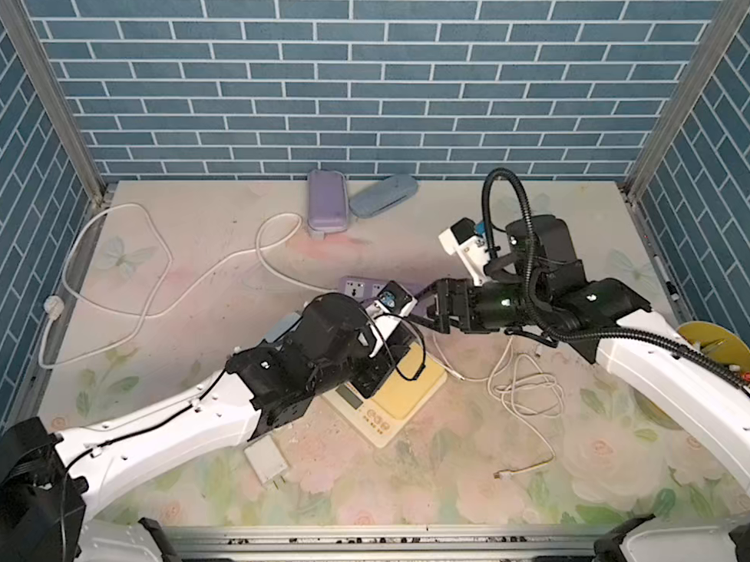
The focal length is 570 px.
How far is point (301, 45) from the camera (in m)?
1.008
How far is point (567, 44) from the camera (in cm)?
101.0
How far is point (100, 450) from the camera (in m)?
0.454
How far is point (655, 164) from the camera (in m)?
1.202
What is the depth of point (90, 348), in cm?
98.9
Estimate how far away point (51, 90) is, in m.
1.048
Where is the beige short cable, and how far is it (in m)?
(546, 462), 0.860 m
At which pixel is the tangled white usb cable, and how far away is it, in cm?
(530, 391), 93.1 cm
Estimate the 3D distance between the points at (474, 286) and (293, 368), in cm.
24.9
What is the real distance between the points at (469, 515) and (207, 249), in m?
0.670
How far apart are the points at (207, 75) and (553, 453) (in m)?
0.881
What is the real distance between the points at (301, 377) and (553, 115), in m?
0.801
